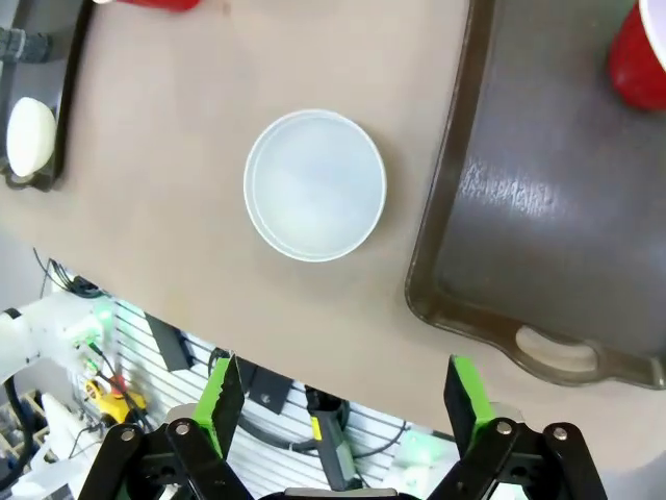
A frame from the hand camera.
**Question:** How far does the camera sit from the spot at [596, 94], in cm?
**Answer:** 22.9 cm.

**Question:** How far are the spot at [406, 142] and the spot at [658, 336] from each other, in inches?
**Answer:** 11.4 in.

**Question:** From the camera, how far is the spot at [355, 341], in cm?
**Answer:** 34.6 cm.

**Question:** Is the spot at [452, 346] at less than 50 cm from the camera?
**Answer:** Yes.

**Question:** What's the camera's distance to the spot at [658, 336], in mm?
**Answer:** 250 mm.

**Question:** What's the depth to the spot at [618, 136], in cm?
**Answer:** 23.1 cm.

